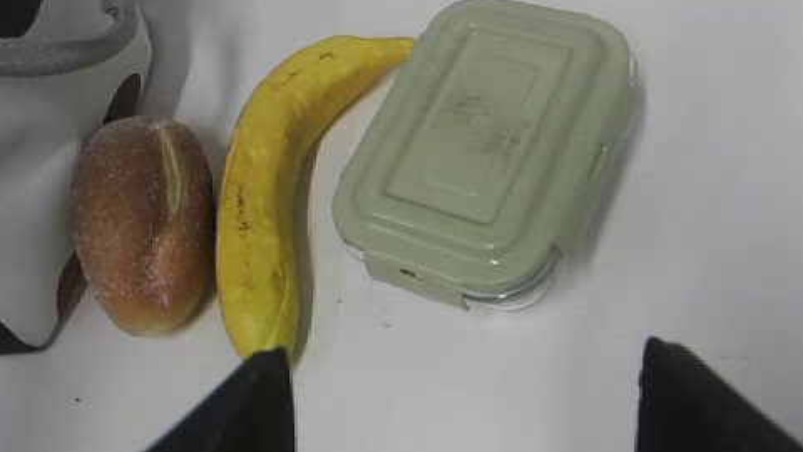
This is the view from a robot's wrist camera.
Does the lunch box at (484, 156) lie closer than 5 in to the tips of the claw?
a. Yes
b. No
b. No
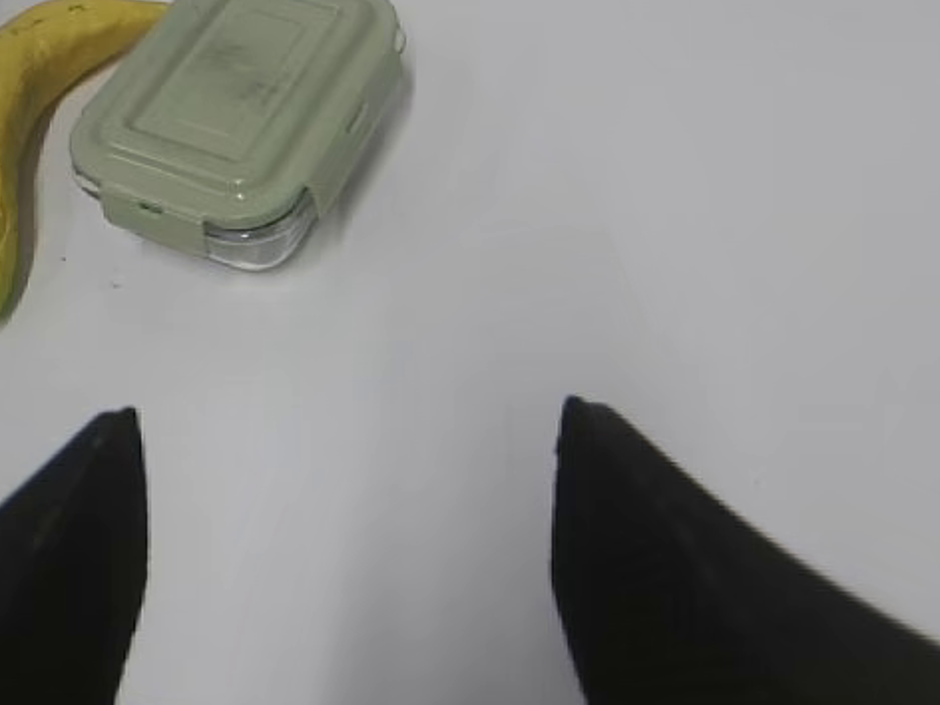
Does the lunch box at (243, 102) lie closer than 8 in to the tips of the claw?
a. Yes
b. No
b. No
